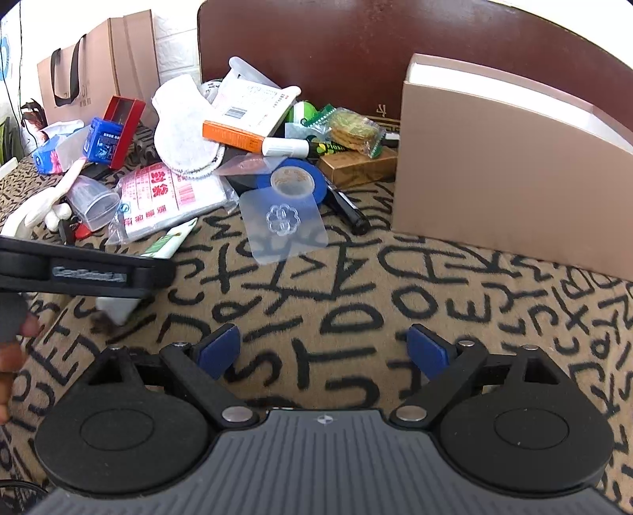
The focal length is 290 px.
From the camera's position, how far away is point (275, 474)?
3.7cm

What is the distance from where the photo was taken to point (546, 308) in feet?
0.541

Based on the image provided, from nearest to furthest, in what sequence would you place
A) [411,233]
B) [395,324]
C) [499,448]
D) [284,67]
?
[499,448]
[395,324]
[411,233]
[284,67]

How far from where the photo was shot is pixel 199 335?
0.152 m

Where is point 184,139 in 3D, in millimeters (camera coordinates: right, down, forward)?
(-146, -121, 263)

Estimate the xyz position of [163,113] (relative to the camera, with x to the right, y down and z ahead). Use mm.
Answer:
(-193, -170, 284)

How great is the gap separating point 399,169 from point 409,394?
14.4 centimetres

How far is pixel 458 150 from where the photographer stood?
170 millimetres

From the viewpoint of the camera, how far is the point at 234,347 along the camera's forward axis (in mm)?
132

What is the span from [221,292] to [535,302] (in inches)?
8.47

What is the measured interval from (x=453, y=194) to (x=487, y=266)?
60 millimetres

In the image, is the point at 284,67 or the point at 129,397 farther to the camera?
the point at 284,67

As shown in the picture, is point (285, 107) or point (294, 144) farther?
point (285, 107)

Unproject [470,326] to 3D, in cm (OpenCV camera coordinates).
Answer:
(8.7, 4.2, 15.8)

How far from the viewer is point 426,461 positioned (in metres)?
0.040

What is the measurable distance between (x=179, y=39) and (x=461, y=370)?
63.0 cm

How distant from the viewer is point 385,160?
11.08 inches

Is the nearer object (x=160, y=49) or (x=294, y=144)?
(x=294, y=144)

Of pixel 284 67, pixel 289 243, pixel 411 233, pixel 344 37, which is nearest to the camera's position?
pixel 289 243

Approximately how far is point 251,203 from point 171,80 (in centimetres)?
30.1

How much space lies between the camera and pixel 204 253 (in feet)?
0.669

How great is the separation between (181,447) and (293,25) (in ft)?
1.623

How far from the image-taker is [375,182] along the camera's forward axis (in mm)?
289
